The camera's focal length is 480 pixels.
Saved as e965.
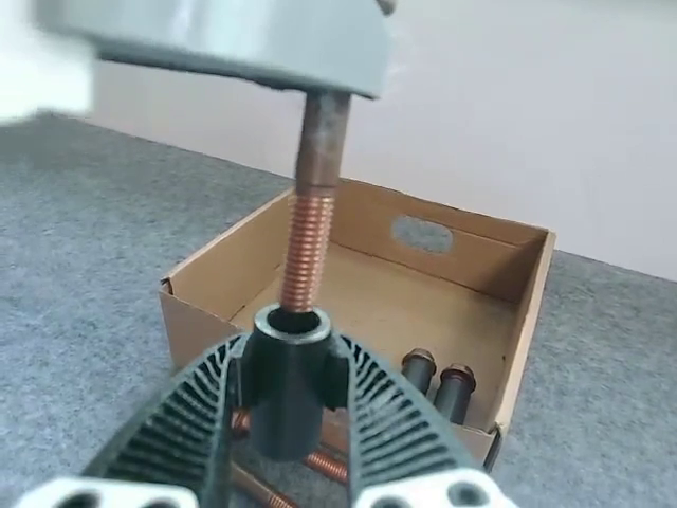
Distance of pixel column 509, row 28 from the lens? 364 mm.
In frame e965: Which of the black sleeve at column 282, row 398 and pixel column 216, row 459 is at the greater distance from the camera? The black sleeve at column 282, row 398.
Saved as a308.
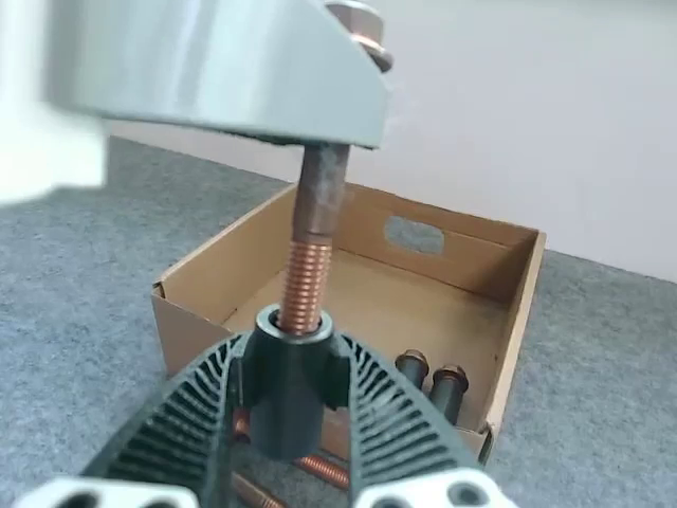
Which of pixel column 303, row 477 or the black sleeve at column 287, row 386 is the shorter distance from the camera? The black sleeve at column 287, row 386.
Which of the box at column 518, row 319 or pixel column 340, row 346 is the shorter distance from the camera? Pixel column 340, row 346.
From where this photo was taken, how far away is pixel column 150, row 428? 88 mm.
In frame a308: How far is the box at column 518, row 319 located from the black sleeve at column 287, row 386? 171 mm.
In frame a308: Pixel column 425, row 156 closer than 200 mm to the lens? Nope.
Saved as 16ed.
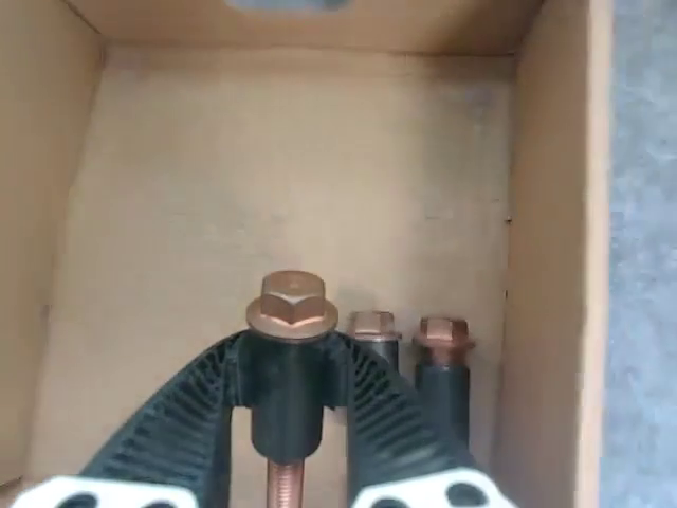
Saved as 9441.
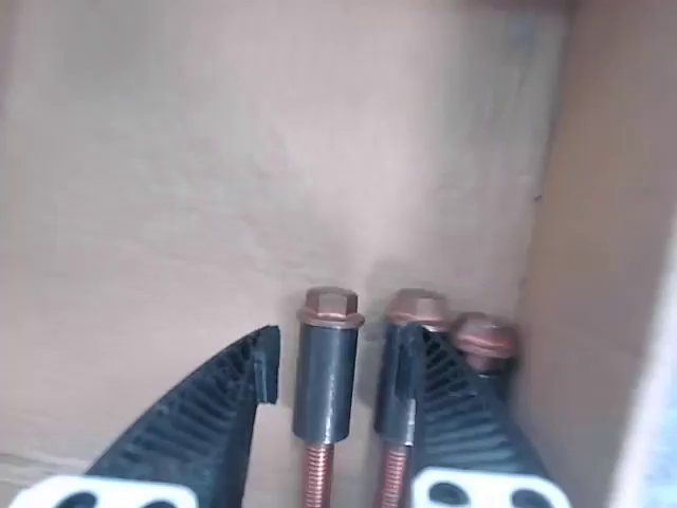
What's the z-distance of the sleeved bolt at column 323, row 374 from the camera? 152 mm.
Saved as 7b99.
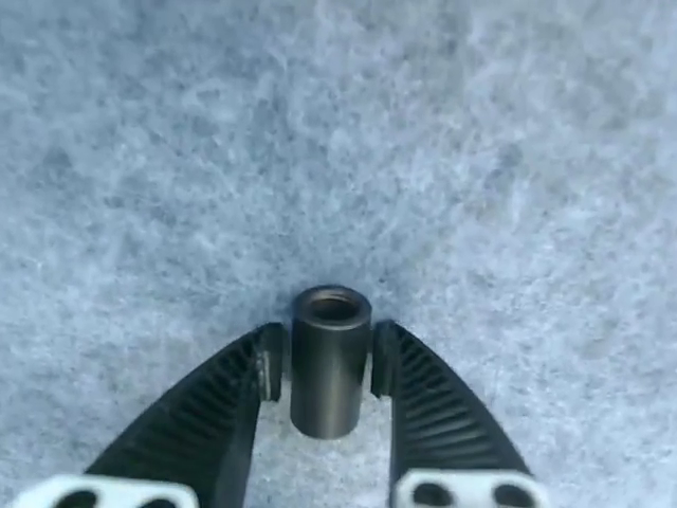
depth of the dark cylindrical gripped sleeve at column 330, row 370 111 mm.
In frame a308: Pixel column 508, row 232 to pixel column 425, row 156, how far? 131 mm.
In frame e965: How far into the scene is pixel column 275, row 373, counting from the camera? 114 mm.
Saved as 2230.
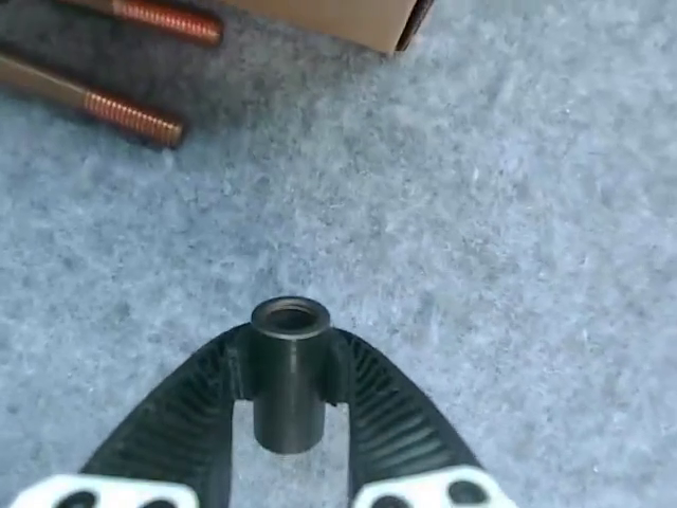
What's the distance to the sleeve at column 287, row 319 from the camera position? 121 mm.
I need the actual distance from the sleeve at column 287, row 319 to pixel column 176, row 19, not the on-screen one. 93 mm.
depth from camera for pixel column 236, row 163 150 mm.
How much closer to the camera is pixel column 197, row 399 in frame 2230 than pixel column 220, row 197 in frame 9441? 71 mm.
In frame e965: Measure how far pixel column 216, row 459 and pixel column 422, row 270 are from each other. 314 mm.
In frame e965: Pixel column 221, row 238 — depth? 288 mm.
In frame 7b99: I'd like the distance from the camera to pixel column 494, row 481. 76 mm.
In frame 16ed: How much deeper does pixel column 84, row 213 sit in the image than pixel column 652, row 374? 42 mm.
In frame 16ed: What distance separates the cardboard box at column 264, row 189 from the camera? 205 mm.
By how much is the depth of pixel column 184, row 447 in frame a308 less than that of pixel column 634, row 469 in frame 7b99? 60 mm.
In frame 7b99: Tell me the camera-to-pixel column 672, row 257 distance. 114 mm.
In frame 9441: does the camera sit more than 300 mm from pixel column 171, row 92 Nope.
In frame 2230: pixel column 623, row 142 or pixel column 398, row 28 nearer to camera Pixel column 398, row 28.
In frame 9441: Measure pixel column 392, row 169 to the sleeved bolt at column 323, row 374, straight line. 72 mm.
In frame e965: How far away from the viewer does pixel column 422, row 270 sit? 384 mm.
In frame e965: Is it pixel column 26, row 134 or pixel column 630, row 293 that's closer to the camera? Pixel column 630, row 293.
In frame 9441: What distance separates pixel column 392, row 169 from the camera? 164 mm.
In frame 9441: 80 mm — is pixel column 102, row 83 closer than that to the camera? Nope.
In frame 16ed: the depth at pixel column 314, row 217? 201 mm.
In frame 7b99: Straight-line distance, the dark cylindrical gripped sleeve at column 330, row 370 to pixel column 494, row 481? 44 mm.
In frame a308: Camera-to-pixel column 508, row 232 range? 336 mm.
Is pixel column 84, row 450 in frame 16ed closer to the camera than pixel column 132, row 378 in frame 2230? Nope.
